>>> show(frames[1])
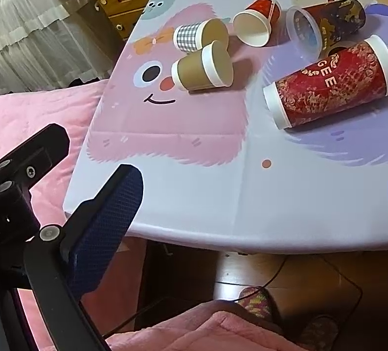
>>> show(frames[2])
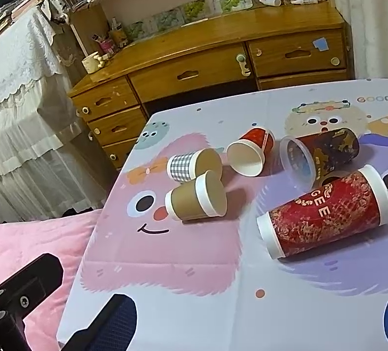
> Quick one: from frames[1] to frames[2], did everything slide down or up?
Down
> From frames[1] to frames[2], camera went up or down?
Up
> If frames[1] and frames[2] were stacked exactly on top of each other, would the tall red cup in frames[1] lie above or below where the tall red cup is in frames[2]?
Above
